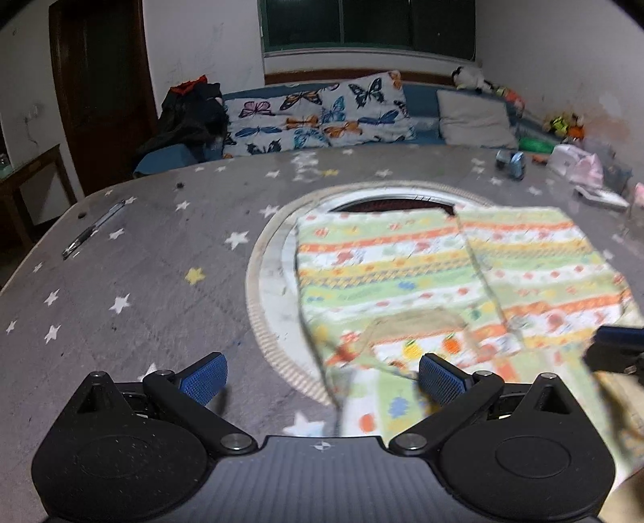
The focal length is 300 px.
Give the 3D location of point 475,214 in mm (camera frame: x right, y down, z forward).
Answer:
(176, -80, 310)

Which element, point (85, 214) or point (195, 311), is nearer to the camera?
point (195, 311)

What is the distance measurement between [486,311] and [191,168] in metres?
0.52

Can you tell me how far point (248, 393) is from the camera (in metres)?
0.16

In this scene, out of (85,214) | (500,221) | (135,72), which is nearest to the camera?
(500,221)

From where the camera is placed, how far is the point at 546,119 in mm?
1538

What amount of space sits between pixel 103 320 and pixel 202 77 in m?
1.96

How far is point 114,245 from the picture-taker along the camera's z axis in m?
0.30

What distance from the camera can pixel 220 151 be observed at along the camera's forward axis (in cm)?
156.2

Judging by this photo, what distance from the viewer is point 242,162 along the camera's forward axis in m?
0.48

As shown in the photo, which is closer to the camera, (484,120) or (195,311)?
(195,311)

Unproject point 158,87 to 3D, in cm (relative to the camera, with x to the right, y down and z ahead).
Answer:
(-113.3, -134.4, 149.2)

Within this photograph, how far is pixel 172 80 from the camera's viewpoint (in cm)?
148.9

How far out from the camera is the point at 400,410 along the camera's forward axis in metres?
0.14

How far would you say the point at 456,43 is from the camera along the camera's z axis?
200.3cm

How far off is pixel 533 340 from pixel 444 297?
0.251 feet

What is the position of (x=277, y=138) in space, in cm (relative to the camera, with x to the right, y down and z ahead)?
(-26.3, -82.1, 155.0)

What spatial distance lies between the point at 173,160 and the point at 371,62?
1.86 metres

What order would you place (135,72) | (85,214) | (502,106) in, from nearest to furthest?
(85,214), (135,72), (502,106)

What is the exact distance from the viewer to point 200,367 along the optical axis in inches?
4.53

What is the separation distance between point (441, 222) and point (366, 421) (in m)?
0.24

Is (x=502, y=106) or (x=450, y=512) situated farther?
(x=502, y=106)

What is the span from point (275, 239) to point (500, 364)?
0.22m
